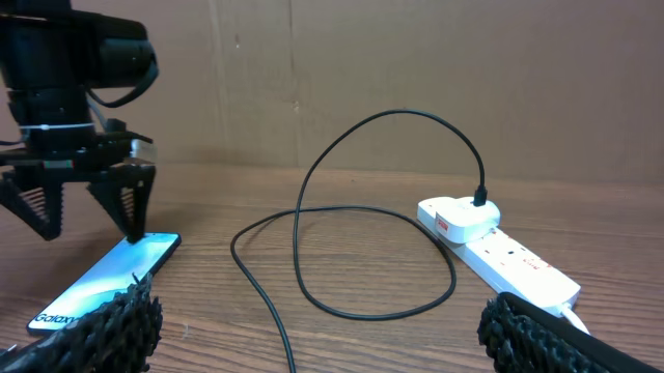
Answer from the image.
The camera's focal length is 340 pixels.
**Question:** If the phone is struck on the side facing away from the white power strip, which way does it get knocked from the camera's view, right or left?
**Answer:** right

**Question:** If this image were projected onto a see-through screen, is the white power strip on the left or right for viewers behind the screen?
**Answer:** left

